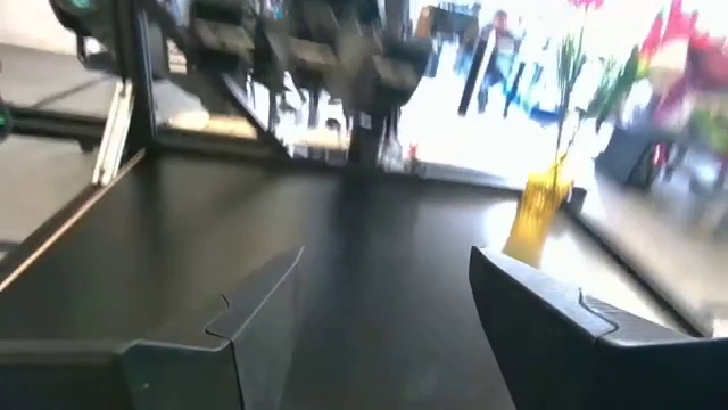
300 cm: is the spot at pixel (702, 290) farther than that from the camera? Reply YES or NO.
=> NO
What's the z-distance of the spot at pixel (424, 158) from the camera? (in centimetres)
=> roughly 69.3 cm
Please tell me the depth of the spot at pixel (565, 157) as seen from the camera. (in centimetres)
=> roughly 60.6 cm
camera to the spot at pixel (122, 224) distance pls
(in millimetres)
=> roughly 422 mm
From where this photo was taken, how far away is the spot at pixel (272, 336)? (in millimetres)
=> roughly 73 mm
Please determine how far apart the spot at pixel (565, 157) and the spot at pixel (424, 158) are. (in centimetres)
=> roughly 23.5 cm
